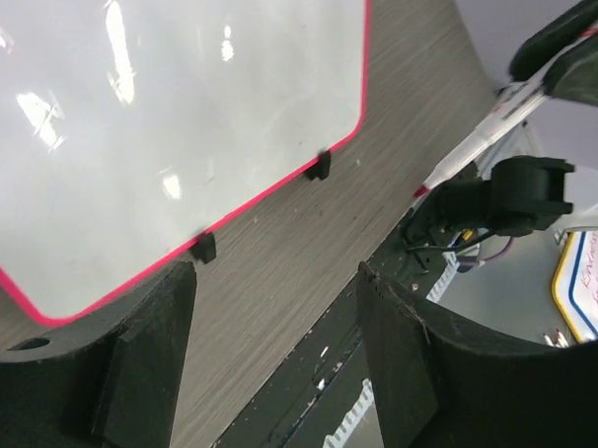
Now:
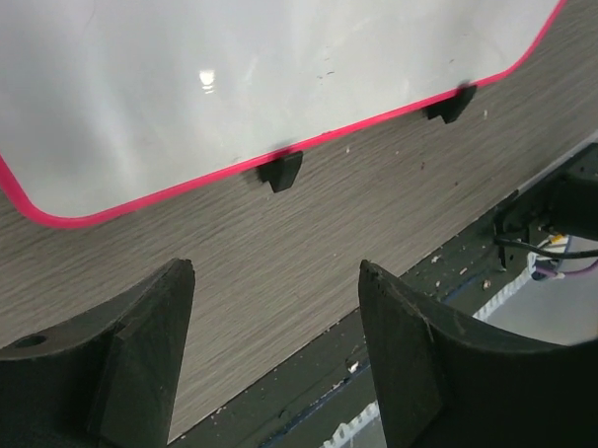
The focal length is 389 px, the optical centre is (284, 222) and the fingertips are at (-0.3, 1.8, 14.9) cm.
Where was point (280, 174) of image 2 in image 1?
[204, 250]
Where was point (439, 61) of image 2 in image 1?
[291, 146]
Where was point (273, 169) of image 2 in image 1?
[199, 248]
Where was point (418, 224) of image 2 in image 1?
[334, 256]
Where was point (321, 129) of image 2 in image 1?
[223, 213]
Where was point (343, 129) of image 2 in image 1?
[241, 208]
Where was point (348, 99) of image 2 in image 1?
[240, 185]
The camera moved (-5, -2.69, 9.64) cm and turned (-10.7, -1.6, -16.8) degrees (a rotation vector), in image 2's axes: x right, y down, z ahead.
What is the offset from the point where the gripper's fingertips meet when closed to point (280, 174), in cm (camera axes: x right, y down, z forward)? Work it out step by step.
In image 1: (204, 250)
Lens distortion: small
Corrected for the turn = (204, 250) rotated by (10.7, 1.6, 16.8) degrees = (220, 155)
Shift in x = 220 - 280 = -60 px
Pixels from centre = 220 - 284 = -64 px
Depth = (focal length * move right - pixels from centre * move ahead) / shift = (389 * (-5) - (-64) * 9.64) / (-60) = (-1945 - (-616.96)) / (-60) = -1328.04 / (-60) = 22.1 cm
Right of the camera = (x - centre x) * depth / focal length = (280 - 284) * 22.1 / 389 = -0.2 cm
Down from the camera = (y - centre y) * depth / focal length = (174 - 222) * 22.1 / 389 = -2.7 cm
Offset = (right, down, depth) - fingertips = (-0.2, -2.7, 22.1) - (-0.3, 1.8, 14.9) = (0.1, -4.5, 7.2) cm
Between the fingers? no
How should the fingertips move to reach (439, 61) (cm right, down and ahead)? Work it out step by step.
In image 1: (291, 146)
Lens distortion: small
Corrected for the turn = (291, 146) rotated by (10.7, 1.6, 16.8) degrees = (336, 75)
Shift in x = 336 - 439 = -103 px
Pixels from centre = 336 - 284 = 52 px
Depth = (focal length * move right - pixels from centre * move ahead) / shift = (389 * (-5) - 52 * 9.64) / (-103) = (-1945 - 501.28) / (-103) = -2446.28 / (-103) = 23.8 cm
Right of the camera ~ 9.6 cm
Down from the camera ~ -9.9 cm
Offset = (right, down, depth) - fingertips = (9.6, -9.9, 23.8) - (-0.3, 1.8, 14.9) = (9.9, -11.7, 8.9) cm
Between the fingers? no
